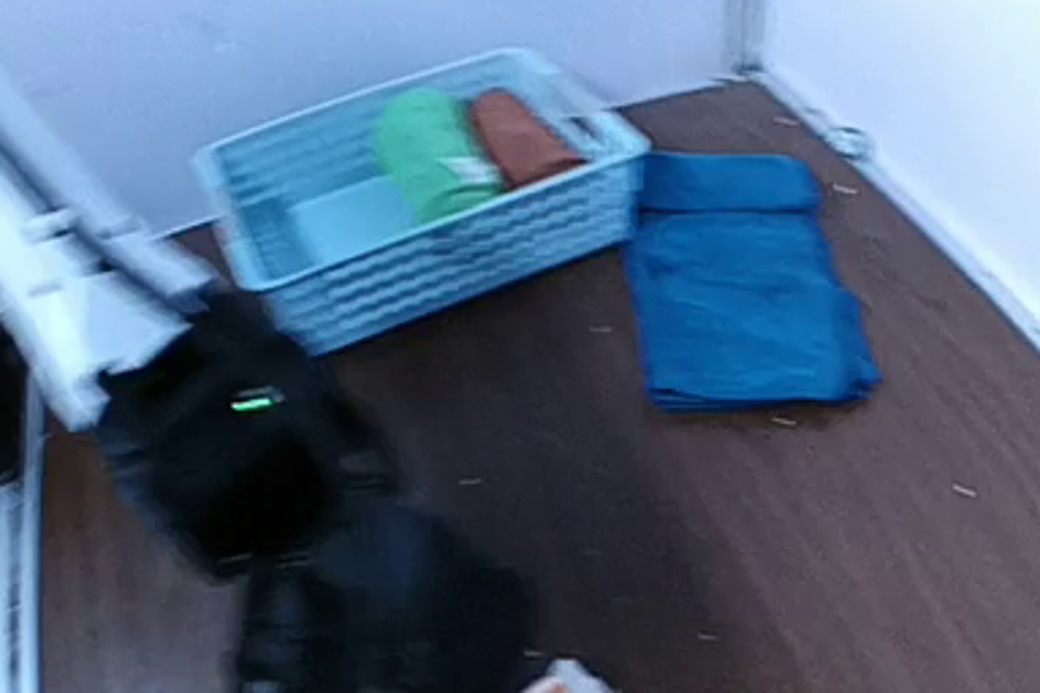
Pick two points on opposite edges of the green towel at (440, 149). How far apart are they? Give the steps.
Actual size ≈ 7.4 cm
Edges: (389, 176), (471, 133)
Apparent size = √((471 - 389)² + (176 - 133)²) = 93 px
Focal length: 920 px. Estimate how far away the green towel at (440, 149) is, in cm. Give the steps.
Distance from the camera = focal length · actual size / apparent size = 920 · 7.4 / 93 = 73.2 cm
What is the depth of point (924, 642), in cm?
43.5
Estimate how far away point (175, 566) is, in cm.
54.6
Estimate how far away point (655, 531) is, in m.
0.509
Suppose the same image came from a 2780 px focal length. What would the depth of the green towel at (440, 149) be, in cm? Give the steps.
Distance from the camera = focal length · actual size / apparent size = 2780 · 7.4 / 93 = 221.2 cm
